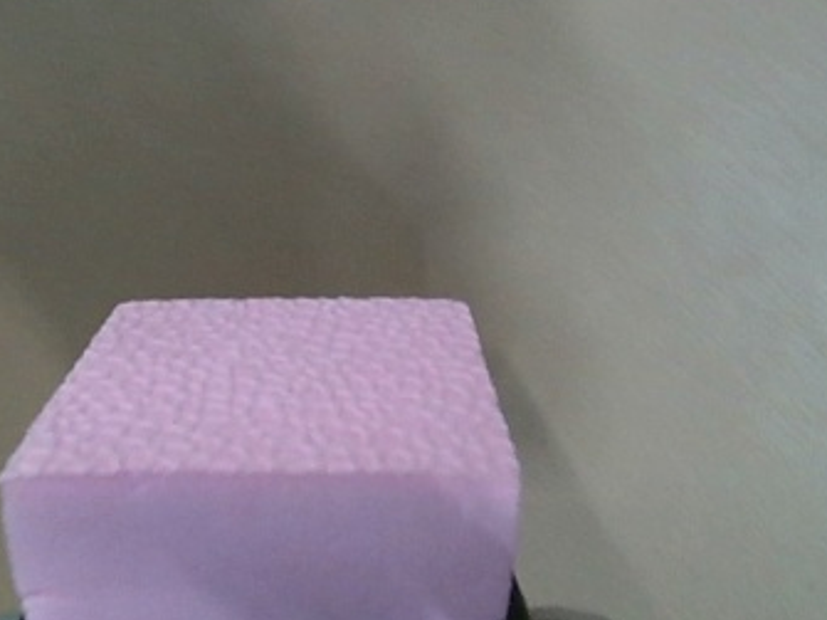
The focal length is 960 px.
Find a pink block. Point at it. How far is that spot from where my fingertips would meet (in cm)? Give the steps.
Where the fingertips would meet: at (293, 552), depth ≈ 16.4 cm
Pink block: at (260, 497), depth ≈ 11.4 cm
Forward = object depth - fingertip depth = 11.4 - 16.4 = -5.0 cm
Right of the fingertips ≈ -0.1 cm
Down from the fingertips ≈ -2.5 cm
Straight-line distance = sqrt(forward^2 + right^2 + down^2) = sqrt((-5.0)^2 + (-0.1)^2 + (-2.5)^2) = 5.6 cm
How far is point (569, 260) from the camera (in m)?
0.193
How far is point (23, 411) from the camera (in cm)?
22.1
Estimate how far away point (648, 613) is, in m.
0.202
